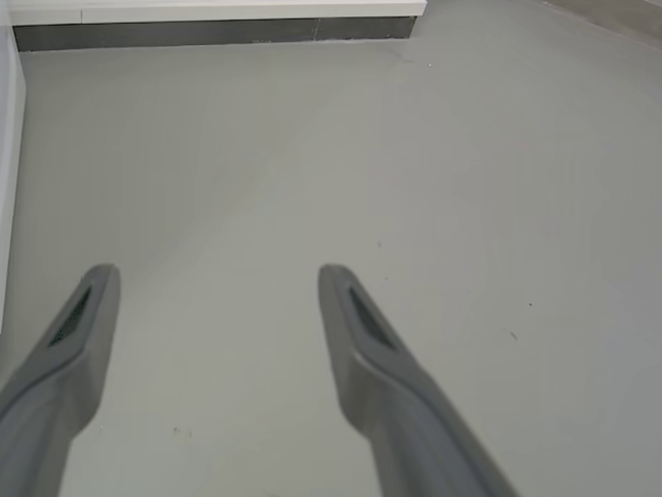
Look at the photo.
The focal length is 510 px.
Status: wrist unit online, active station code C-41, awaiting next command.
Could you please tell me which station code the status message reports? Station code C-41
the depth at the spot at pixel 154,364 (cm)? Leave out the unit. 47.6
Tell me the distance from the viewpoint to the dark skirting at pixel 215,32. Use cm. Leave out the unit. 83.5
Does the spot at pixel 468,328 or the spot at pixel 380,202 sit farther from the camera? spot at pixel 380,202
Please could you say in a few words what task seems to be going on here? No clear task; nothing is being held
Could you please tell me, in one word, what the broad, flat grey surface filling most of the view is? Floor
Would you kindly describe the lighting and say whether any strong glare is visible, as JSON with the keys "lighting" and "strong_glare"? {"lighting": "soft and even", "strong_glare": false}
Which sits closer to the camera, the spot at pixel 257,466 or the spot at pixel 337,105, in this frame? spot at pixel 257,466
